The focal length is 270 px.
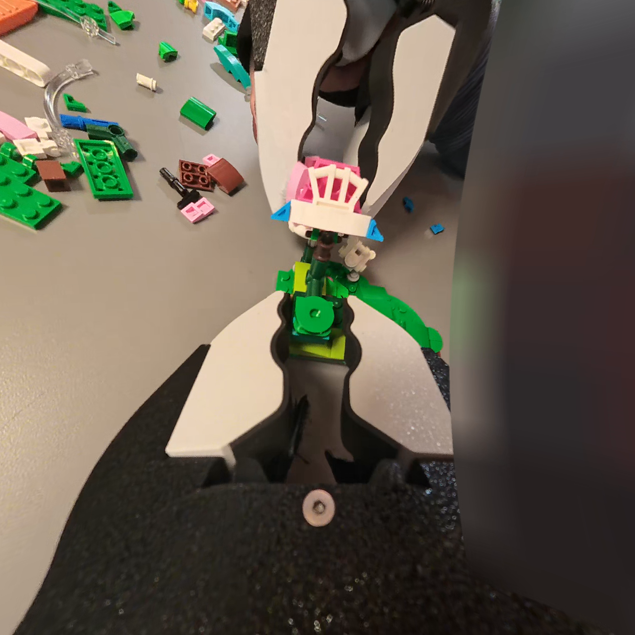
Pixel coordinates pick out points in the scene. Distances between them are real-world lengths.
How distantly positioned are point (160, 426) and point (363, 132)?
6.62 inches

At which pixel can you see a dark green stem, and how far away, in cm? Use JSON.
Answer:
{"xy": [316, 270], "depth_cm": 11.8}

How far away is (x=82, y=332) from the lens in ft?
0.360

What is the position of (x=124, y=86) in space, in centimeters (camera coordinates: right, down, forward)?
(-11.2, -13.4, 15.9)

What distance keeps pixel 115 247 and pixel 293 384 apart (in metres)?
0.107

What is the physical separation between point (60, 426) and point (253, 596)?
0.101 m

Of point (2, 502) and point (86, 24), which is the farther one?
point (86, 24)

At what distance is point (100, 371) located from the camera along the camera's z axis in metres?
0.108

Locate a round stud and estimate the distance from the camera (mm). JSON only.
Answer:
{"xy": [314, 314], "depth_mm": 113}

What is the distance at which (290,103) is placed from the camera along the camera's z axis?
0.112 meters

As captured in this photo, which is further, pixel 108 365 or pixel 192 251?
pixel 192 251

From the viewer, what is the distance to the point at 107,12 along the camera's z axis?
0.172m

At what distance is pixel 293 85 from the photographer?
110mm

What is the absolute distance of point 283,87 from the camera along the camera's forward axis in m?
0.110

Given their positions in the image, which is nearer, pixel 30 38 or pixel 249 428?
pixel 249 428

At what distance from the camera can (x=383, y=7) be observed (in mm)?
121

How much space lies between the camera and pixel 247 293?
0.489ft

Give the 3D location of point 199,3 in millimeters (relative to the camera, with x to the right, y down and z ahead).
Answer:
(-94, -250, 217)

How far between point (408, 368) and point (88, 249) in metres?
0.143

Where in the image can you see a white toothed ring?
[328, 203]
